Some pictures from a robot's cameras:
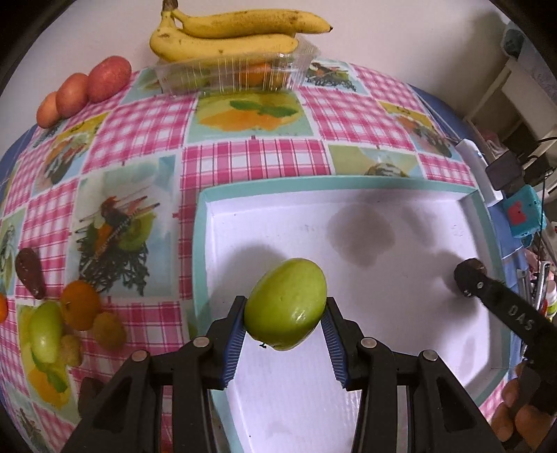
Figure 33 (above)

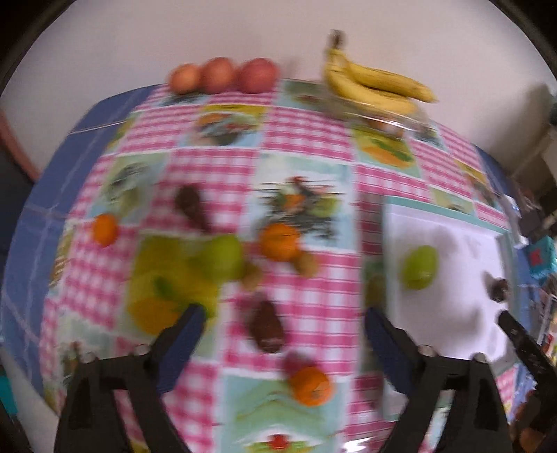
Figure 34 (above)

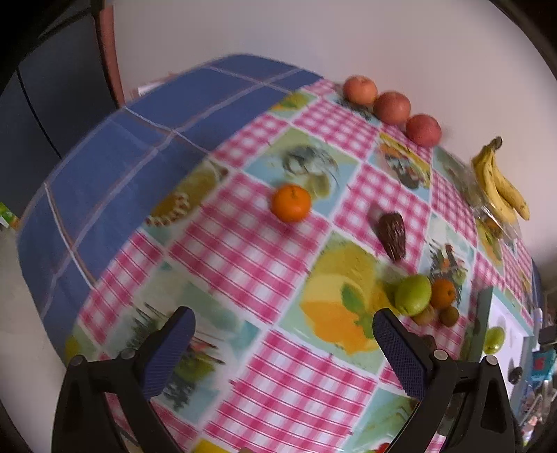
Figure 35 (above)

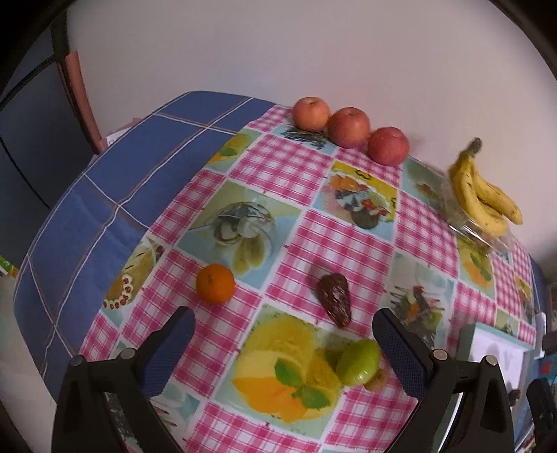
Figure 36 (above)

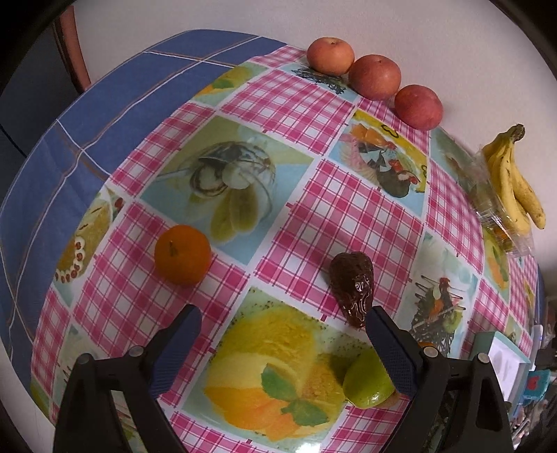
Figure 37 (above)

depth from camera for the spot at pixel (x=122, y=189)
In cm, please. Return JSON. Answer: {"result_cm": 15}
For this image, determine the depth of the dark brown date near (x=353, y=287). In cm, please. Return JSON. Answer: {"result_cm": 13}
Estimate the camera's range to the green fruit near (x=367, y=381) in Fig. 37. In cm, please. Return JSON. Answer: {"result_cm": 11}
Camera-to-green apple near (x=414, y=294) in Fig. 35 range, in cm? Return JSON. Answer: {"result_cm": 18}
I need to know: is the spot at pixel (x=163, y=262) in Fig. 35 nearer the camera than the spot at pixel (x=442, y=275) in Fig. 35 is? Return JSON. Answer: {"result": true}
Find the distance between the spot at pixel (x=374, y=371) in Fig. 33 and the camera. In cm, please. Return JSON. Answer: {"result_cm": 6}
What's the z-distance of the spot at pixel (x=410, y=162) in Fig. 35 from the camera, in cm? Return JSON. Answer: {"result_cm": 30}
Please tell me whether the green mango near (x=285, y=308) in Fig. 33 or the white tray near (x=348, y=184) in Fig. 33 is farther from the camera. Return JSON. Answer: {"result": "white tray"}
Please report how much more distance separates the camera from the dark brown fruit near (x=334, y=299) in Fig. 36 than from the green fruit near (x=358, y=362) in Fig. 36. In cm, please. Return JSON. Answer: {"result_cm": 3}
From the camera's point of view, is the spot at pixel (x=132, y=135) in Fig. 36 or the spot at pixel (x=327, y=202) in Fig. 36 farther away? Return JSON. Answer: {"result": "spot at pixel (x=132, y=135) in Fig. 36"}
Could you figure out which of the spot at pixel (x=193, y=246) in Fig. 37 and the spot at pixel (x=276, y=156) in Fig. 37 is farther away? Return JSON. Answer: {"result": "spot at pixel (x=276, y=156) in Fig. 37"}
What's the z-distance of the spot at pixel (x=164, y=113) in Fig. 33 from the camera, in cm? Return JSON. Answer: {"result_cm": 17}
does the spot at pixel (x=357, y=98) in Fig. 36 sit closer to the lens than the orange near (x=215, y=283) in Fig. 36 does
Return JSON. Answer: {"result": false}
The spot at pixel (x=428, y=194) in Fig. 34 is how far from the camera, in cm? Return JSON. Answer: {"result_cm": 25}
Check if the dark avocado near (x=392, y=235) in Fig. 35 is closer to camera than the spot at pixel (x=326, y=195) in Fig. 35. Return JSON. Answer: {"result": true}
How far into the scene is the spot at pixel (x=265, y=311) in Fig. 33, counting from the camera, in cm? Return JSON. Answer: {"result_cm": 9}
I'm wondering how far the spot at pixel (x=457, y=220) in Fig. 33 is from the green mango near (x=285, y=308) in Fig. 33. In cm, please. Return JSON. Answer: {"result_cm": 22}
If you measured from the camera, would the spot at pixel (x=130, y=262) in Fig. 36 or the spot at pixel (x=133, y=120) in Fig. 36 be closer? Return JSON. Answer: {"result": "spot at pixel (x=130, y=262) in Fig. 36"}
